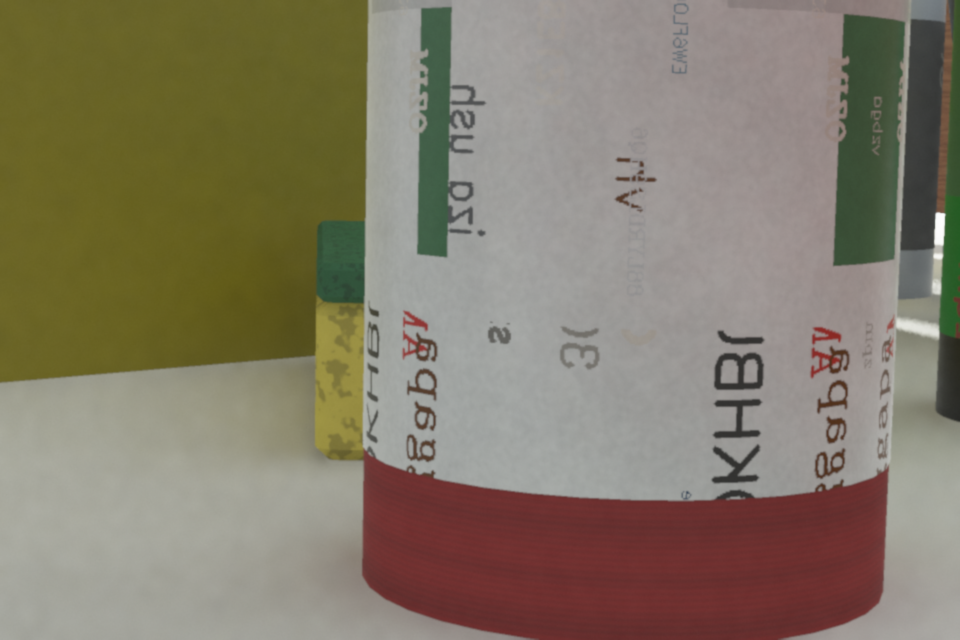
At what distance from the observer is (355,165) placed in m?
0.395

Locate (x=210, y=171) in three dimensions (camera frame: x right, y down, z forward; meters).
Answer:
(-0.056, -0.031, 0.371)

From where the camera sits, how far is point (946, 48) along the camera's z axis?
5.523 metres

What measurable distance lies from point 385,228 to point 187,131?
184 mm

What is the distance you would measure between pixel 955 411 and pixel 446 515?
163mm

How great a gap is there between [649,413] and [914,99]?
1.286 ft

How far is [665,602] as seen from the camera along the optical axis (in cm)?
17.9

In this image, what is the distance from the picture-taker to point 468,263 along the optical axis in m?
0.181

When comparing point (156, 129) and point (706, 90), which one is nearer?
point (706, 90)

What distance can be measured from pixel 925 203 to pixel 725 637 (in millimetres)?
394

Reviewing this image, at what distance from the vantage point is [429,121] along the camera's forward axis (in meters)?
0.184

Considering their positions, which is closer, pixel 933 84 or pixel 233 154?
pixel 233 154

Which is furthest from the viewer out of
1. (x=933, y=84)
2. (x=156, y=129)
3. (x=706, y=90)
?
(x=933, y=84)

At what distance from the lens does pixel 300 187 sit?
0.386 metres

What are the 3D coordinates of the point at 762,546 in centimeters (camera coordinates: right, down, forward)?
(2.9, 2.3, 18.1)

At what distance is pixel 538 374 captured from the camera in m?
0.178

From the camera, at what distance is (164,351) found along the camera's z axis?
1.209 ft

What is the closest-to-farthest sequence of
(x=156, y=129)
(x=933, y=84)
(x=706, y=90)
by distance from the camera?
(x=706, y=90)
(x=156, y=129)
(x=933, y=84)

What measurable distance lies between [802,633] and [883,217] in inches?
1.74

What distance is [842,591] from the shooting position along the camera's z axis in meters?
0.188

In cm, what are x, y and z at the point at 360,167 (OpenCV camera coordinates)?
(-2.6, -3.4, 39.6)

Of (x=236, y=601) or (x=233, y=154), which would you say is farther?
(x=233, y=154)

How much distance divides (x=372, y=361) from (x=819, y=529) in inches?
2.02
